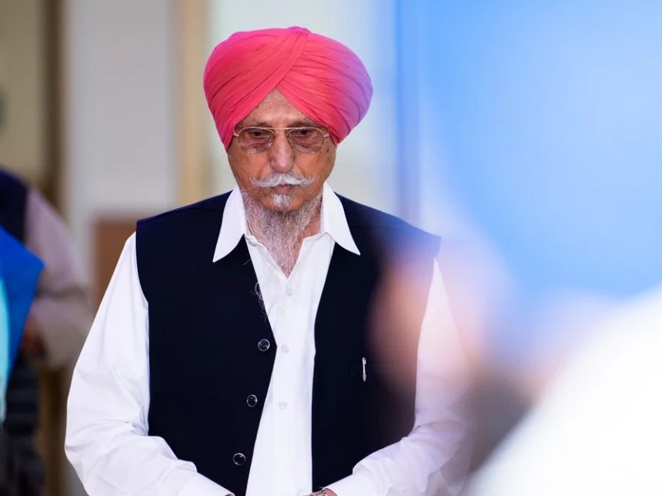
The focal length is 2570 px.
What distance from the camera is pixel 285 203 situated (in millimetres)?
4368

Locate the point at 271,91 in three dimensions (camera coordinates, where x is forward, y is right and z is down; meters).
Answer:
(4.26, -0.10, -0.26)

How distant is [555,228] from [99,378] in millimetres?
1081

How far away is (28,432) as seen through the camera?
4.79m

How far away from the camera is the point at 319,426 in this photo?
4395 millimetres

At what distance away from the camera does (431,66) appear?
4958 mm

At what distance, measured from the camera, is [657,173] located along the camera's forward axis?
506 cm

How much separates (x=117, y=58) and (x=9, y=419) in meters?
4.29

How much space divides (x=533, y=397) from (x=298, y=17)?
87cm

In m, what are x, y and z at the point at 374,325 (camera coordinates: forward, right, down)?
(4.42, 0.08, 0.13)

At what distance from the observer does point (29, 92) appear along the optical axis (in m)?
10.7

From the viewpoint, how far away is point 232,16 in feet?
16.2

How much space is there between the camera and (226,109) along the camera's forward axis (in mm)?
4307

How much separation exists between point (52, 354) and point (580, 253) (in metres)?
1.07

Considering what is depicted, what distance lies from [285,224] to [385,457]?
44 centimetres

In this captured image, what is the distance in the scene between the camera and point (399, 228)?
15.2 feet

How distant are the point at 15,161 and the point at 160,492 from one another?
6.57 meters

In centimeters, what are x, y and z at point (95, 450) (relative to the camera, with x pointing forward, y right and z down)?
(437, -40, 34)
